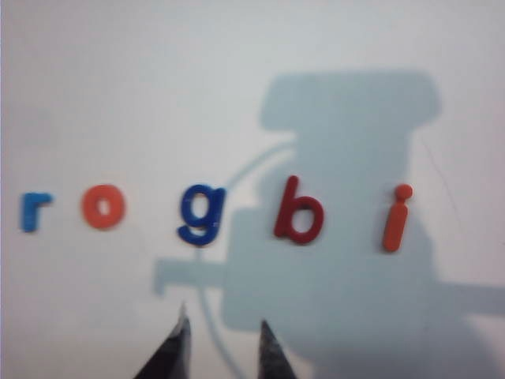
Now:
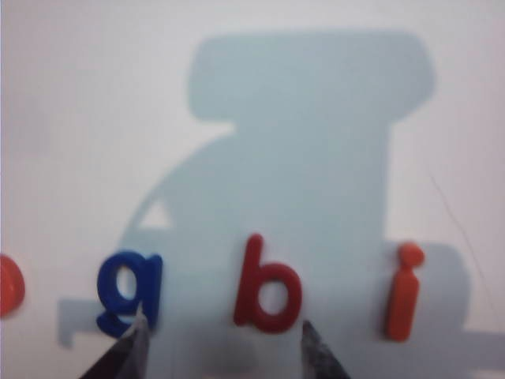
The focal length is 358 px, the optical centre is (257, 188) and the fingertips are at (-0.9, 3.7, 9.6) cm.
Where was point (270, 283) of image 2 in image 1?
[302, 211]
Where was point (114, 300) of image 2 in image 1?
[190, 217]
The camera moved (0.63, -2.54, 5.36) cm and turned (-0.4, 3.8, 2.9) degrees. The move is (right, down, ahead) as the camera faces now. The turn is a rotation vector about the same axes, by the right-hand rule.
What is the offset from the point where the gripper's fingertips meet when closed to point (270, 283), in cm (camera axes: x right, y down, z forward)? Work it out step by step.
In image 1: (302, 211)
Lens distortion: small
With the camera's turn undone = (302, 211) rotated by (0.4, -3.8, -2.9) degrees = (279, 207)
Parallax in y = 207 - 283 = -76 px
Pixels from centre = 207 - 188 = 19 px
Depth = (focal length * move down - pixels from centre * move ahead) / parallax = (358 * (-2.54) - 19 * 5.36) / (-76) = (-909.32 - 101.84) / (-76) = -1011.16 / (-76) = 13.3 cm
Right of the camera = (x - centre x) * depth / focal length = (270 - 257) * 13.3 / 358 = 0.5 cm
Down from the camera = (y - centre y) * depth / focal length = (283 - 188) * 13.3 / 358 = 3.5 cm
Offset = (right, down, depth) - fingertips = (0.5, 3.5, 13.3) - (-0.9, 3.7, 9.6) = (1.4, -0.2, 3.7) cm
Between the fingers? no
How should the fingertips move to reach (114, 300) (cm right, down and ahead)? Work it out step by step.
In image 1: (190, 217)
Lens distortion: small
With the camera's turn undone = (190, 217) rotated by (0.4, -3.8, -2.9) degrees = (167, 219)
Parallax in y = 219 - 300 = -81 px
Pixels from centre = 219 - 188 = 31 px
Depth = (focal length * move down - pixels from centre * move ahead) / parallax = (358 * (-2.54) - 31 * 5.36) / (-81) = (-909.32 - 166.16) / (-81) = -1075.48 / (-81) = 13.3 cm
Right of the camera = (x - centre x) * depth / focal length = (114 - 257) * 13.3 / 358 = -5.3 cm
Down from the camera = (y - centre y) * depth / focal length = (300 - 188) * 13.3 / 358 = 4.2 cm
Offset = (right, down, depth) - fingertips = (-5.3, 4.2, 13.3) - (-0.9, 3.7, 9.6) = (-4.4, 0.5, 3.7) cm
Between the fingers? no
